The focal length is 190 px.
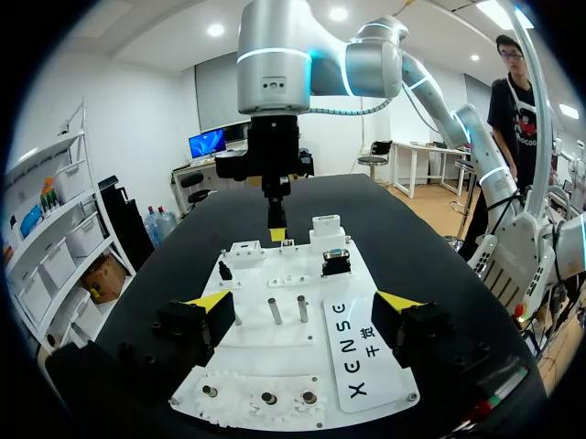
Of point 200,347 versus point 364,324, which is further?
point 364,324

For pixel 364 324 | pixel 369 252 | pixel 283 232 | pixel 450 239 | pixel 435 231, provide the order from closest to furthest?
pixel 364 324, pixel 283 232, pixel 369 252, pixel 435 231, pixel 450 239

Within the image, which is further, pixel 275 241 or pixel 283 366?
pixel 275 241

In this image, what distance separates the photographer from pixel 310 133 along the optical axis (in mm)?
2742

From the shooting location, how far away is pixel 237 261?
32.0 centimetres

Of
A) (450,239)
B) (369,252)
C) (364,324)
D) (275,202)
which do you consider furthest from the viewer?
(450,239)

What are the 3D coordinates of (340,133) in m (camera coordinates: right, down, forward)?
(0.592, -1.407, 2.727)

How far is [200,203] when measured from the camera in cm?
69.0

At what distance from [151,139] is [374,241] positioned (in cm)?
269.4

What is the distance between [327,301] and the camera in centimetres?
23.0

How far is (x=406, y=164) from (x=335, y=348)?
2.970 metres

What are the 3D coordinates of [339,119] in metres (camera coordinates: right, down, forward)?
(0.574, -1.609, 2.630)

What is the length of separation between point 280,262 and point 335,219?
11.3 cm

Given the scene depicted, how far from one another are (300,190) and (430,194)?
2.673 m

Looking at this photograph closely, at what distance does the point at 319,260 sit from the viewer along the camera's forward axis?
308mm

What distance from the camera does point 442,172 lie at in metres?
2.610

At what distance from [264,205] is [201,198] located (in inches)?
65.05

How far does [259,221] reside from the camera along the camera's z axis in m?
0.475

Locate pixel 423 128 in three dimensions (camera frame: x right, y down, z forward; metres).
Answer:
(1.675, -1.313, 2.038)

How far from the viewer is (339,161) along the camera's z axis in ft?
9.590

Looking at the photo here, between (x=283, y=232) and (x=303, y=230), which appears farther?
(x=303, y=230)

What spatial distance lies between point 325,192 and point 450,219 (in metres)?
1.989

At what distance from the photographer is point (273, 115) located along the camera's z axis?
0.201 metres
